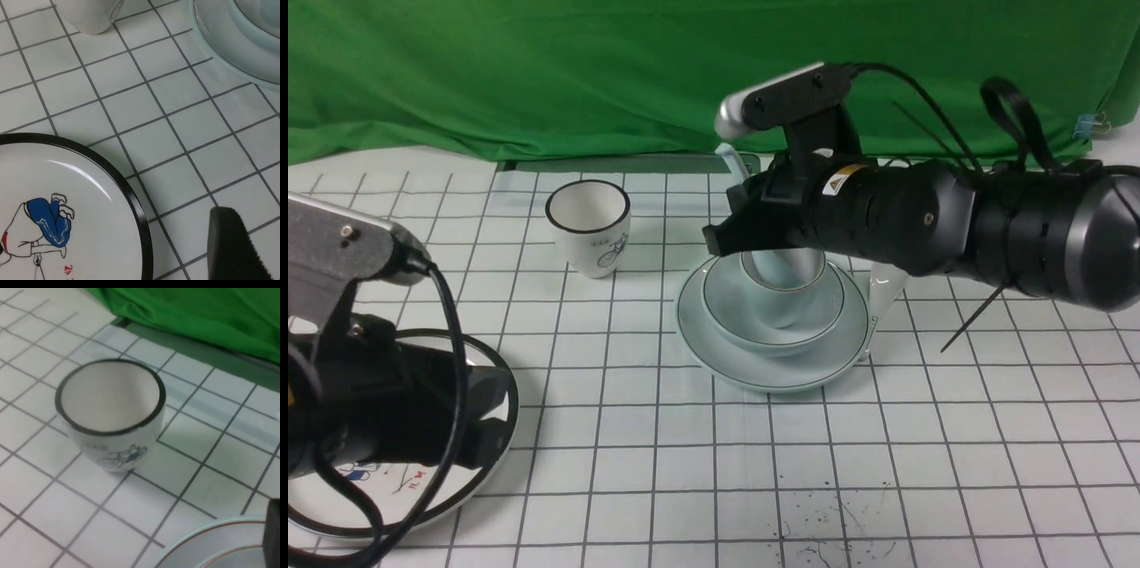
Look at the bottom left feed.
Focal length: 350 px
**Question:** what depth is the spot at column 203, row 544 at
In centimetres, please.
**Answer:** 23.9 centimetres.

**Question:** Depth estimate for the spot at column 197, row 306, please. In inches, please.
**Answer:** 16.1 inches.

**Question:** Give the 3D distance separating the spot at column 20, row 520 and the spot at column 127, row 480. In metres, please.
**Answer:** 0.085 metres.

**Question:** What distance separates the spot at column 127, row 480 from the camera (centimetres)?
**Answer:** 28.9 centimetres.

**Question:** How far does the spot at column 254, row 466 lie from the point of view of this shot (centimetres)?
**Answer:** 28.7 centimetres.

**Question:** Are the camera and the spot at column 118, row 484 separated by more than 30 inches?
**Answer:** No.

